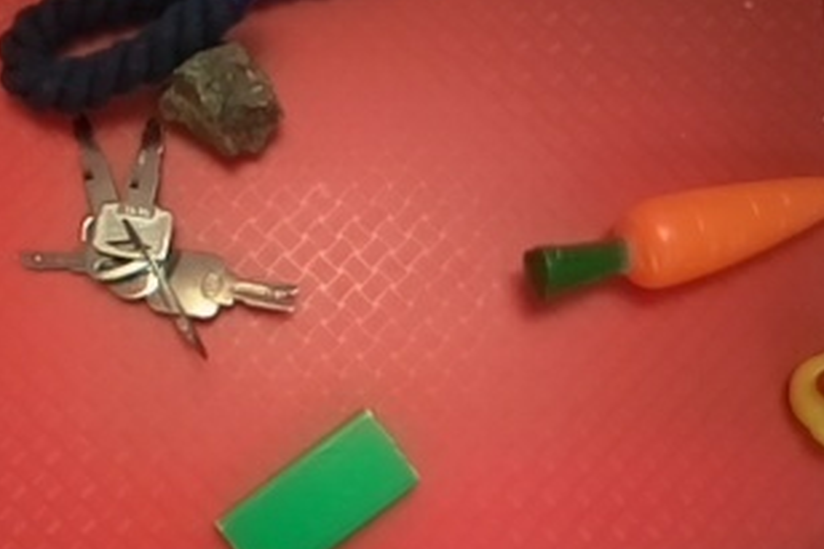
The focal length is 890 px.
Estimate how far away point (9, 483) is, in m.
0.287
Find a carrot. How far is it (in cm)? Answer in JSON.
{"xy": [702, 234], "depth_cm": 28.7}
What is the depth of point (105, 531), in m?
0.287
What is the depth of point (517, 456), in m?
0.295
